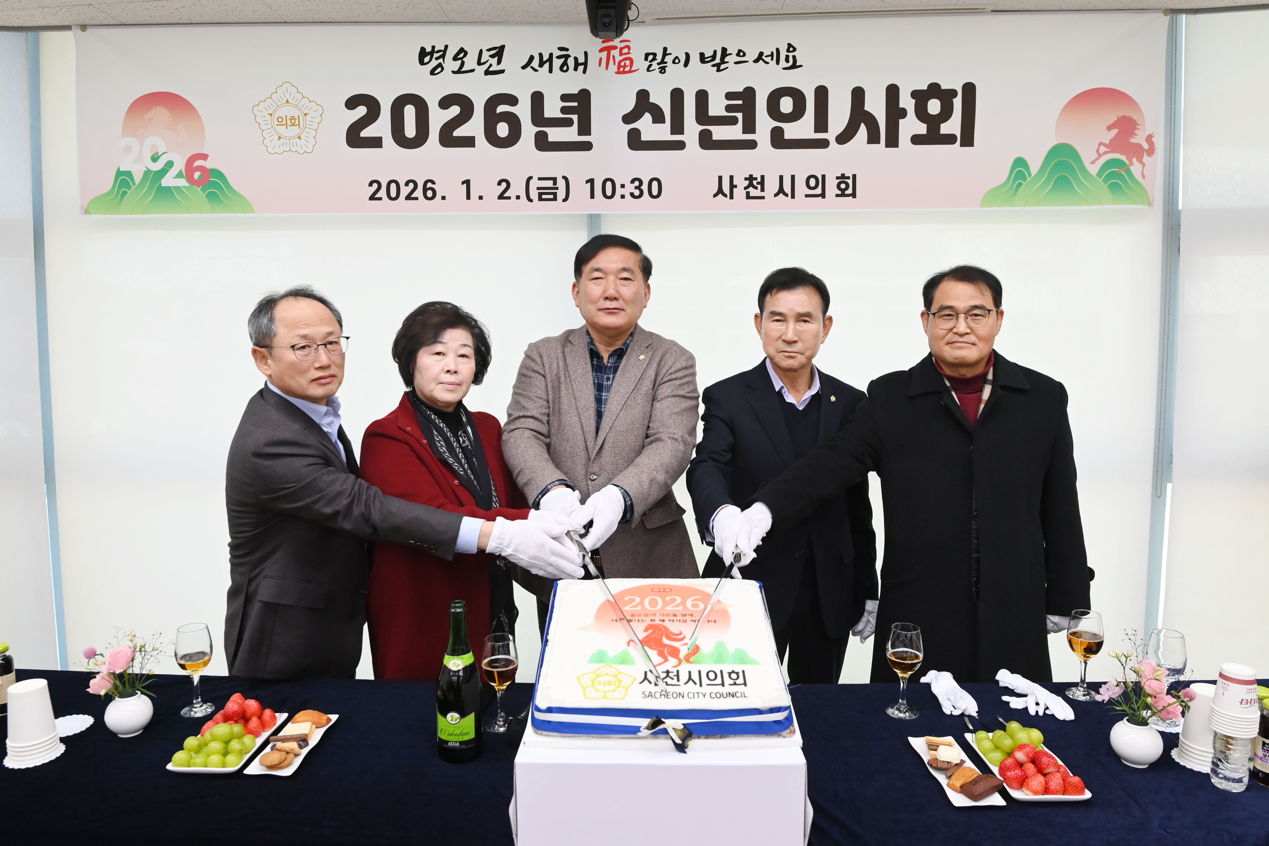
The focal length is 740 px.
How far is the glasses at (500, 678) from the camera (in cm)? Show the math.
Endpoints: (499, 632), (499, 732)
True size: about 21.1 cm
Size in the image = 732 - 632 = 100 px
Distance from the camera = focal length * true size / size in the image = 740 * 21.1 / 100 = 156.1 cm
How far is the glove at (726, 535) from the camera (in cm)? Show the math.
Endpoints: (736, 506), (725, 566)
True size: about 12.7 cm
Size in the image = sqrt((736 - 725)^2 + (566 - 506)^2) = 61 px
Distance from the camera = focal length * true size / size in the image = 740 * 12.7 / 61 = 154.1 cm
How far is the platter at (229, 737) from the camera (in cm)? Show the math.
Endpoints: (177, 772), (255, 698)
True size: about 21.3 cm
Size in the image = sqrt((255 - 177)^2 + (772 - 698)^2) = 108 px
Distance from the camera = focal length * true size / size in the image = 740 * 21.3 / 108 = 145.9 cm
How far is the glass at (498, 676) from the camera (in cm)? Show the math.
Endpoints: (499, 632), (499, 732)
True size: about 21.0 cm
Size in the image = 732 - 632 = 100 px
Distance from the camera = focal length * true size / size in the image = 740 * 21.0 / 100 = 155.4 cm
